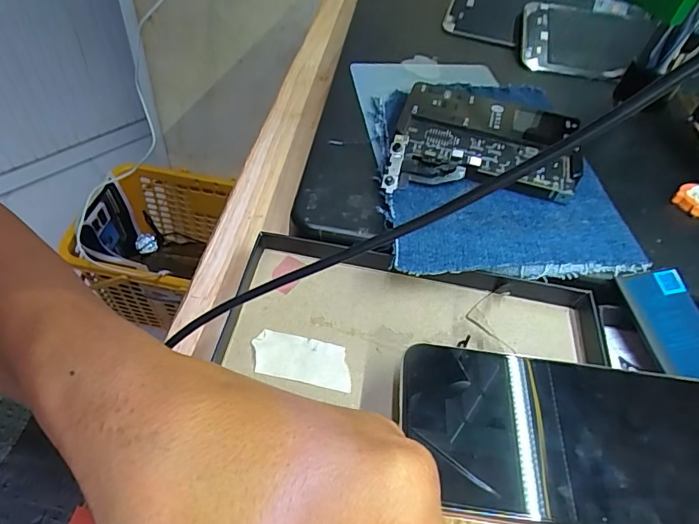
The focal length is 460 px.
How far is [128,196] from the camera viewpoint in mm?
852

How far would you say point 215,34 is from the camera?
638 mm

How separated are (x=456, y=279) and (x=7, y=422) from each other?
0.980 feet

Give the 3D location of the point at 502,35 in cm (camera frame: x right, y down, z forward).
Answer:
(11.6, -17.3, 38.7)

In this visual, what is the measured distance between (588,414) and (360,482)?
0.119 meters

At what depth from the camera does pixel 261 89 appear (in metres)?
0.675

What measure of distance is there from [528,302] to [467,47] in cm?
23.0

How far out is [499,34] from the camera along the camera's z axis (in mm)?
388

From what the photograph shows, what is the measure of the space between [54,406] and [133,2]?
674 millimetres

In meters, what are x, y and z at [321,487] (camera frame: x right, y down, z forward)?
(-0.007, 0.053, 0.104)

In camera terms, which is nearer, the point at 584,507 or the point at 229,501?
the point at 229,501

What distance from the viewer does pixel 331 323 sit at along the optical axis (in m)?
0.226

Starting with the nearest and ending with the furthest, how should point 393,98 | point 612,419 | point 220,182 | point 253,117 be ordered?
point 612,419, point 393,98, point 253,117, point 220,182

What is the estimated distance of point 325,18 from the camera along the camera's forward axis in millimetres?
431

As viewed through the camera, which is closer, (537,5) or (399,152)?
(399,152)

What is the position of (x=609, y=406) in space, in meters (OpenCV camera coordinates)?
(0.101, 0.058, 0.187)

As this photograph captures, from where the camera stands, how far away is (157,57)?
67.8 cm

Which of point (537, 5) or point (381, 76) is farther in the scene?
point (537, 5)

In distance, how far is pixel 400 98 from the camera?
32.1 cm

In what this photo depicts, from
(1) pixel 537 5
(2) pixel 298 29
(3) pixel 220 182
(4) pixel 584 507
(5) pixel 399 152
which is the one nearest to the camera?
(4) pixel 584 507

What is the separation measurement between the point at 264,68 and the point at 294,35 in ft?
0.224

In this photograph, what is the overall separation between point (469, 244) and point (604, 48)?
0.225 metres

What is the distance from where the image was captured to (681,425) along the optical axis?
184 millimetres
